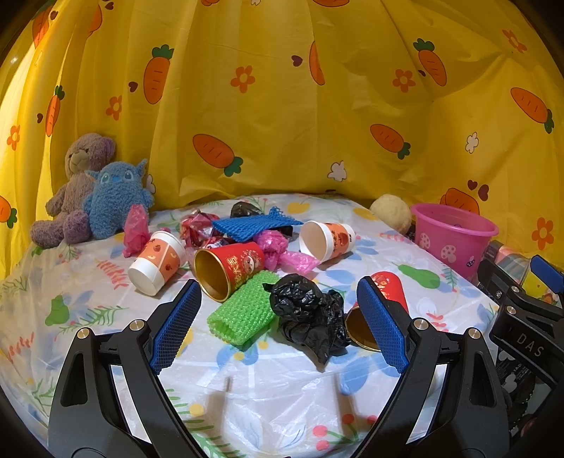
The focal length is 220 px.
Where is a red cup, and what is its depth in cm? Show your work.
Location: (228, 258)
Endpoints: (213, 247), (243, 283)
Size in the image = √((243 - 213)² + (283 - 247)²) = 47 px
Actual size ≈ 5.9 cm
Depth = focal length × actual size / size in the image = 220 × 5.9 / 47 = 27.6 cm
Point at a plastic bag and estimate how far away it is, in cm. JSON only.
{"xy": [312, 315], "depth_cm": 19.0}
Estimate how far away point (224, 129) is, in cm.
55.7
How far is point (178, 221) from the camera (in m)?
0.47
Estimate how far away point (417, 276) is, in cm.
30.9
